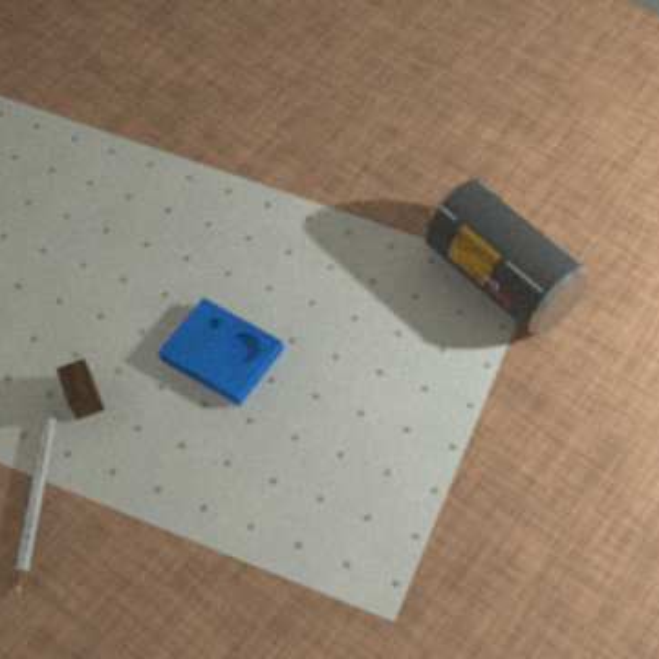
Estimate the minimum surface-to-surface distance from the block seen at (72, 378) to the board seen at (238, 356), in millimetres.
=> 51
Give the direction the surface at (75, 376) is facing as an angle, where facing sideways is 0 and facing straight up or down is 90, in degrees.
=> 89
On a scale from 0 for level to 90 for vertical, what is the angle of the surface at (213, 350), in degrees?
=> 0
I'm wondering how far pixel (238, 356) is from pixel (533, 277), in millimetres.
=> 232
